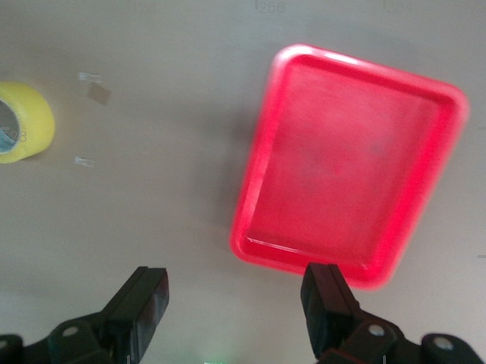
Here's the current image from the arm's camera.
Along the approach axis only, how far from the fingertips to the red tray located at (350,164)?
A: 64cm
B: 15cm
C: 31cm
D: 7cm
C: 31cm

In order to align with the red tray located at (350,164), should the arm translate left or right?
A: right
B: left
A: right

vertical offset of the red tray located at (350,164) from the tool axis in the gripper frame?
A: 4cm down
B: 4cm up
B: 4cm up

